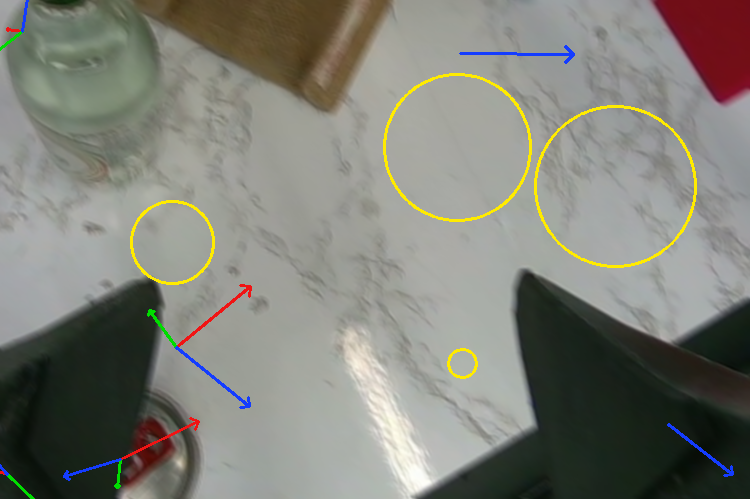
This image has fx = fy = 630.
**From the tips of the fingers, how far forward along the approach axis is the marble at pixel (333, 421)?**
~0.058 m

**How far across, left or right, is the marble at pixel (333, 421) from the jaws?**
Left by 0.003 m

